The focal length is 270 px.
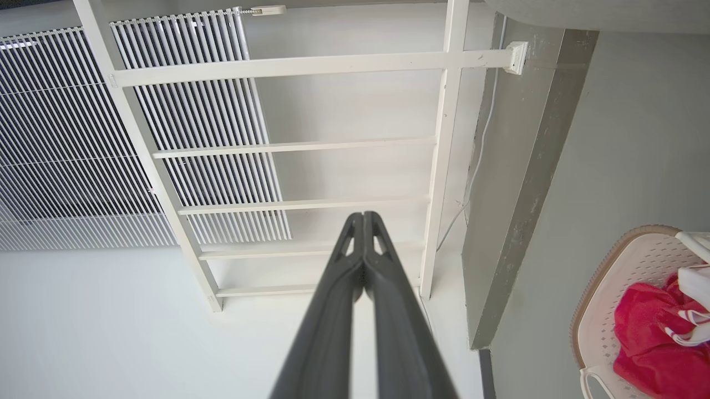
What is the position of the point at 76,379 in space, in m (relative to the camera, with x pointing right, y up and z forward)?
(-1.136, -0.742, 1.027)

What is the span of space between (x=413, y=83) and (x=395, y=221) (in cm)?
55.9

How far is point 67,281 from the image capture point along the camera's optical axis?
1155 mm

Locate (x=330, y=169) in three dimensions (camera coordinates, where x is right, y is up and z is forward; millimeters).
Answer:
(-96, 116, 1084)

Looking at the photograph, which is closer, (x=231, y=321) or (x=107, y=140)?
(x=107, y=140)

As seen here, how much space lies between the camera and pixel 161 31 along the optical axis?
0.688 meters

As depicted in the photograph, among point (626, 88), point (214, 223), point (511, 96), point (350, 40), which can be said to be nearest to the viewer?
point (626, 88)

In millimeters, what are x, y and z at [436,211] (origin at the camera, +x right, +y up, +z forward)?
(263, -42, 881)

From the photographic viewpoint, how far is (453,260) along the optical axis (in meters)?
1.129

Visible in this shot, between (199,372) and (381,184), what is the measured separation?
40.59 inches

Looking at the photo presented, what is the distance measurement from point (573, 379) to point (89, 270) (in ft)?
5.916

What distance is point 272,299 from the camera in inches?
44.04

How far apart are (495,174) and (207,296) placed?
44.53 inches

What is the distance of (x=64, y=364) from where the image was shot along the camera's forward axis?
3.427 feet

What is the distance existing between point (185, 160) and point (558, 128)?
1.026 meters

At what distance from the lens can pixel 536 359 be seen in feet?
2.505

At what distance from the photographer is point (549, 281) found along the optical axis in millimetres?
696

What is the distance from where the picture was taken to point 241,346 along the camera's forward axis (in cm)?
106.3

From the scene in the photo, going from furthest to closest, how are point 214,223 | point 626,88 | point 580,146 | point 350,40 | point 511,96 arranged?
1. point 214,223
2. point 350,40
3. point 511,96
4. point 580,146
5. point 626,88

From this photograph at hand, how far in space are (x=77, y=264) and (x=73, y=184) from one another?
0.431m

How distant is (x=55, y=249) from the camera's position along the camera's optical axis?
1.189 m

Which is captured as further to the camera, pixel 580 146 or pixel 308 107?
pixel 308 107
